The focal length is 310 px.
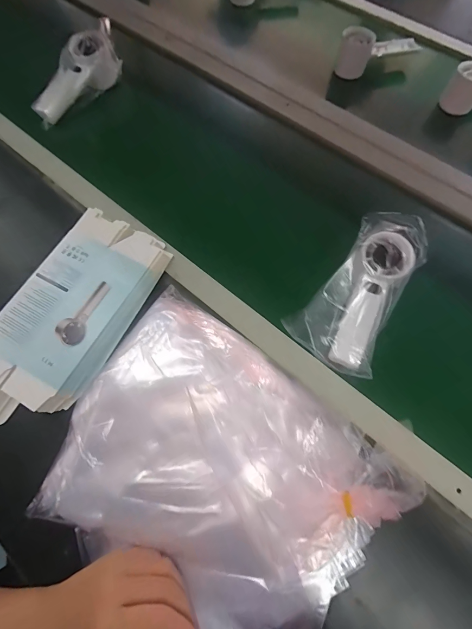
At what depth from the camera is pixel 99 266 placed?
36.8cm

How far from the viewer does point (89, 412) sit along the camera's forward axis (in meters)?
0.307

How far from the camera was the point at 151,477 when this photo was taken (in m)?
0.291

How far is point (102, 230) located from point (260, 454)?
314 mm

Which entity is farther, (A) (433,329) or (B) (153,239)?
(A) (433,329)

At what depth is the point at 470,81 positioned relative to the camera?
0.510m

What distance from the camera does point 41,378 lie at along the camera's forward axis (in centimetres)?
32.8

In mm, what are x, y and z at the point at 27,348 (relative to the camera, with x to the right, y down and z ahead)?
(-222, 36, 335)

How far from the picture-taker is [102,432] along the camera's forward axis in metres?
0.297

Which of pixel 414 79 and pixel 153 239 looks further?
pixel 414 79

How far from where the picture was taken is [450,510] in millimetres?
302

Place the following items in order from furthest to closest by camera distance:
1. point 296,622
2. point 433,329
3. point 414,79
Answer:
point 414,79
point 433,329
point 296,622

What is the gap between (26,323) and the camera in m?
0.344

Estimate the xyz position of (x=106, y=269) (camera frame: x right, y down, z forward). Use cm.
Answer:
(-15.1, -5.2, 36.5)

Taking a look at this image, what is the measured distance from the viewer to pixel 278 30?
27.93 inches

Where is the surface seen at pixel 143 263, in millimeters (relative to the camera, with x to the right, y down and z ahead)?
(-108, -60, 368)

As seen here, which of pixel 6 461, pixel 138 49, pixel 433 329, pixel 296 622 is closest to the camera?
pixel 296 622

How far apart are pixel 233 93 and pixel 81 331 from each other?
43.7cm

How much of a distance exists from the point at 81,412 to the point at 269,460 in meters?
0.189

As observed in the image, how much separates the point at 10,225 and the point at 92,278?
0.764 feet

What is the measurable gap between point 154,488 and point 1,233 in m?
0.456

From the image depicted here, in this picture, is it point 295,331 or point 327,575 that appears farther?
point 295,331

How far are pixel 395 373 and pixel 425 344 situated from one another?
61mm
